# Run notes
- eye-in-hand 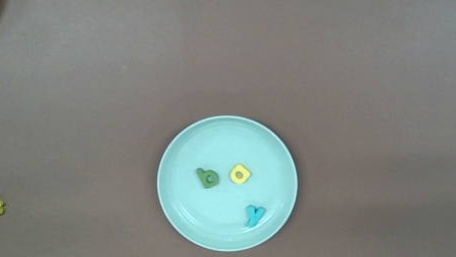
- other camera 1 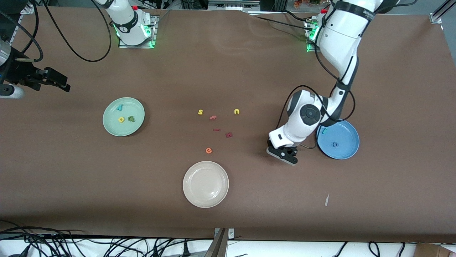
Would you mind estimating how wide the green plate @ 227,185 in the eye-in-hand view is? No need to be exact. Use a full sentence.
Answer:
The green plate @ 227,185 in the eye-in-hand view has a width of 20 centimetres.
